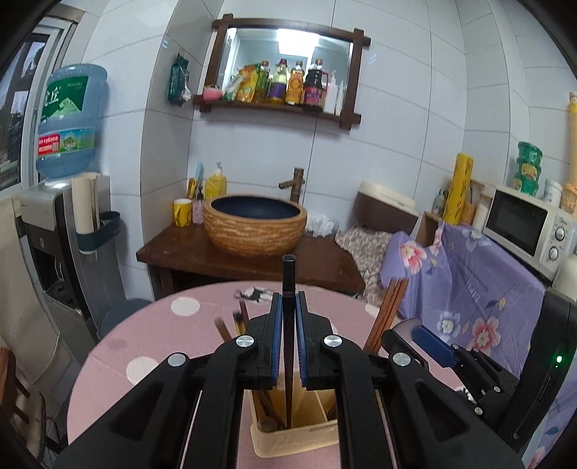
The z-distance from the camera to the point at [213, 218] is 66.3 centimetres.
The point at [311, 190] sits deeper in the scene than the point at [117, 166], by 45.7 centimetres.
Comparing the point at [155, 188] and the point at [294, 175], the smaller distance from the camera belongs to the point at [155, 188].
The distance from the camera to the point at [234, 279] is 65.9 centimetres.
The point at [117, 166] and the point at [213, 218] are 42.4 centimetres apart.
